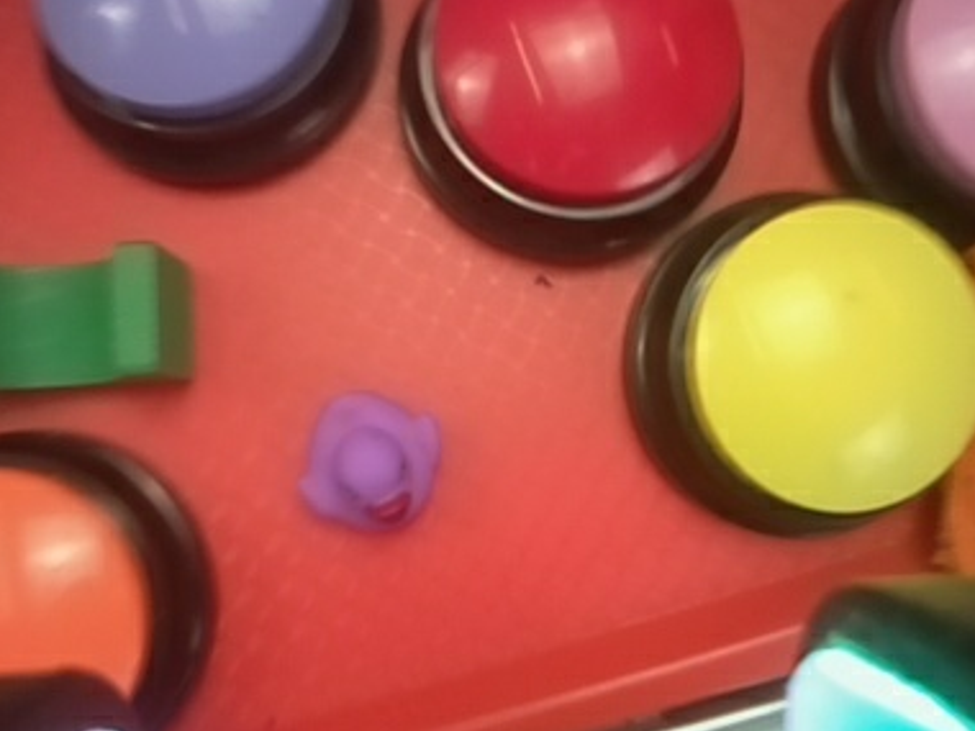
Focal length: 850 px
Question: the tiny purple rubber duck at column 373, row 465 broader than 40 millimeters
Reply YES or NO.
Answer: NO

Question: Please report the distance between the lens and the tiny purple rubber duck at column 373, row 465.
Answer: 19 centimeters

